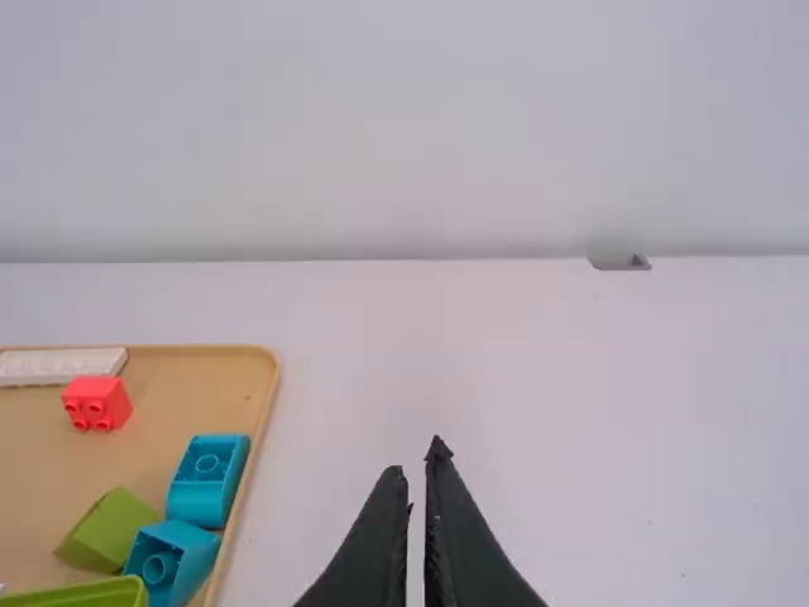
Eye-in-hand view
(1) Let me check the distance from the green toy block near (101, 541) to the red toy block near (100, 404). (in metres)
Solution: 0.113 m
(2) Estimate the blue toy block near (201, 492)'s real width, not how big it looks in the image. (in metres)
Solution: 0.037 m
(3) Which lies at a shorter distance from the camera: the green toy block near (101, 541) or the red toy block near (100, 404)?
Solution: The green toy block
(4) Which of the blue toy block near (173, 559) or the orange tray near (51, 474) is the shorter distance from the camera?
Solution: The blue toy block
